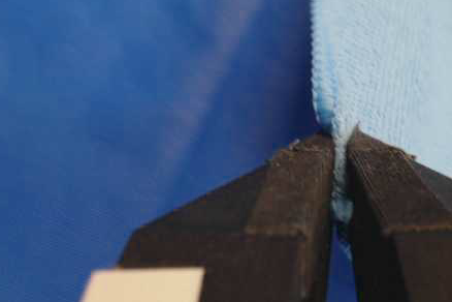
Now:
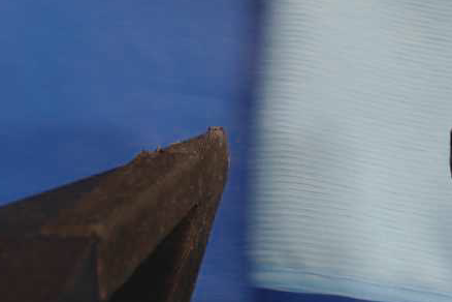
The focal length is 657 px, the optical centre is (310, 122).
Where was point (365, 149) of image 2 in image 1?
out of view
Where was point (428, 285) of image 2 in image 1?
out of view
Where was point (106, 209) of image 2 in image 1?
on the gripper
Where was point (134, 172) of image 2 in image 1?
on the gripper
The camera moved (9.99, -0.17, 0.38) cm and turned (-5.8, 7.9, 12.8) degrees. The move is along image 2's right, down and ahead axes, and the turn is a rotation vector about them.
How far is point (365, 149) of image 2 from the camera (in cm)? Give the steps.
Same point in image 1: out of view, so can't triangulate
Estimated depth: about 20.8 cm
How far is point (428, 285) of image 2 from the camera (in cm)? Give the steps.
Same point in image 1: out of view, so can't triangulate
Estimated depth: about 19.9 cm
